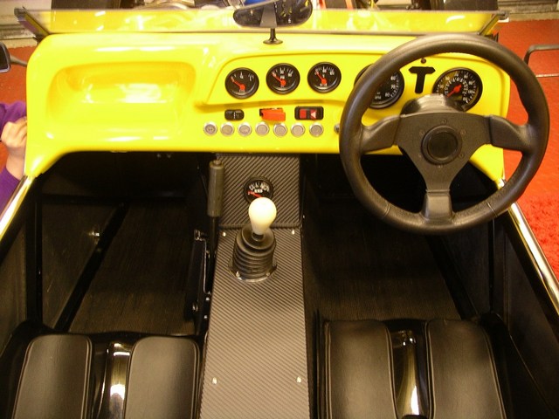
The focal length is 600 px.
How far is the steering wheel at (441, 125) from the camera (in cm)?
95.4
